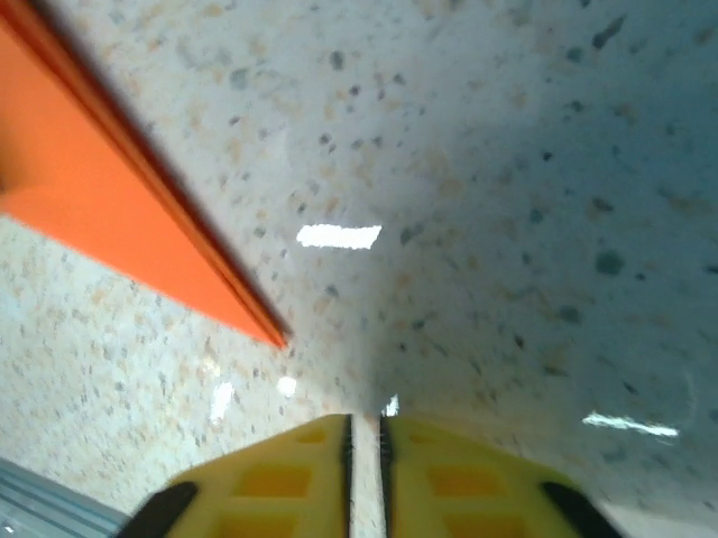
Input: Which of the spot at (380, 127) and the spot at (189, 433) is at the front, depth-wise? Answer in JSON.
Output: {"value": "spot at (380, 127)"}
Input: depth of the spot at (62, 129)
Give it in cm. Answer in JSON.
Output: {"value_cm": 9.2}
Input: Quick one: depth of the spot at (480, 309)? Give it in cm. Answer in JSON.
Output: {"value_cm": 7.3}
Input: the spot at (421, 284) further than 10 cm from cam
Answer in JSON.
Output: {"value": false}
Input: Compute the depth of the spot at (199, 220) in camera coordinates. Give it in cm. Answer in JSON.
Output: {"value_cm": 9.0}
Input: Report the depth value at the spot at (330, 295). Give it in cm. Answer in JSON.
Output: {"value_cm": 8.5}
